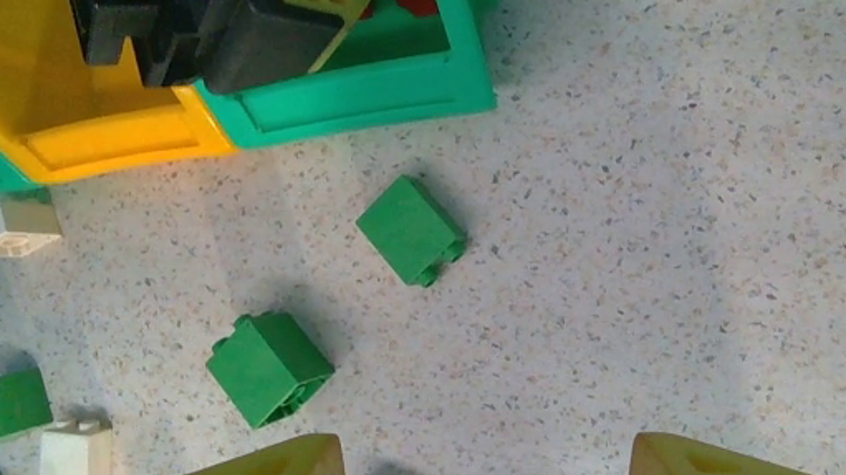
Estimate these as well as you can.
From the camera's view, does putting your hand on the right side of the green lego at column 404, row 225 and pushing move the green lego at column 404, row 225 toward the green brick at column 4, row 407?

Yes.

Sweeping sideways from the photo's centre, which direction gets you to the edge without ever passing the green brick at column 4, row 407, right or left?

Right.

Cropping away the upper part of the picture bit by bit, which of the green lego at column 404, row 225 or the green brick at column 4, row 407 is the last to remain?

The green brick.

